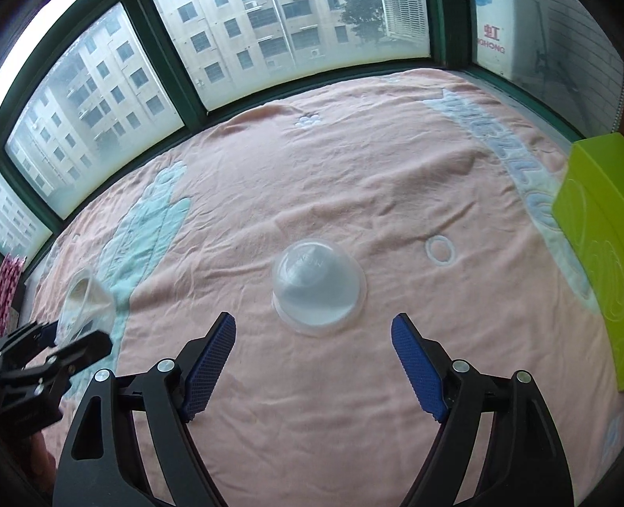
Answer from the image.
- I'm checking: the surface at column 403, row 124 further than 6 inches from the camera? Yes or no?
- yes
- Camera-to-surface at column 248, row 450 range? A rough figure will do. Don't use digits.
- five inches
- Say how far the surface at column 243, row 449 is from the surface at column 491, row 152. A rough figure will do. Don't use digits.
- fifteen inches
- Taking depth into account, what's the distance between the surface at column 185, row 201 and the surface at column 129, row 349? A rough figure will do. Don't use digits.
- eight inches
- The surface at column 238, row 449 and the surface at column 491, row 152: which one is nearer to the camera?
- the surface at column 238, row 449
- camera to the surface at column 129, row 349 distance pls
A rough figure will do. Don't use digits.
- seven inches
- Distance of the surface at column 243, row 449 from the lens? A rough figure will do. Don't use digits.
- five inches
